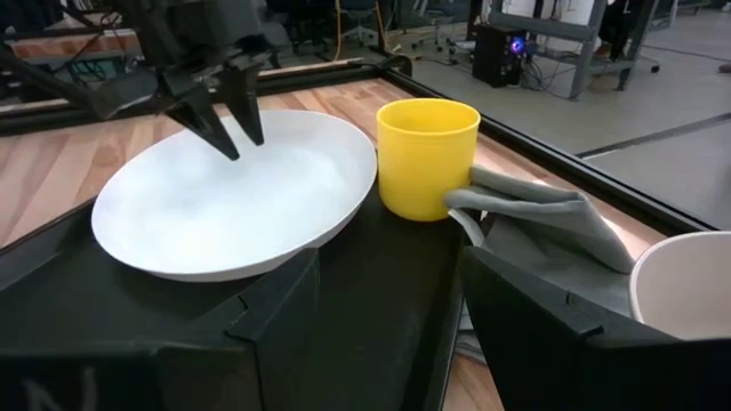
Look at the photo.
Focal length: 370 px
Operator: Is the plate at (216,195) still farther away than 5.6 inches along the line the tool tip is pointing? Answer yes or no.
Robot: Yes.
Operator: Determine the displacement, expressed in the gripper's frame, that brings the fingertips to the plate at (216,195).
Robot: Left by 0.162 metres, down by 0.072 metres, forward by 0.264 metres.
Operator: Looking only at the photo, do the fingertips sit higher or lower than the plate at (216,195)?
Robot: Lower.
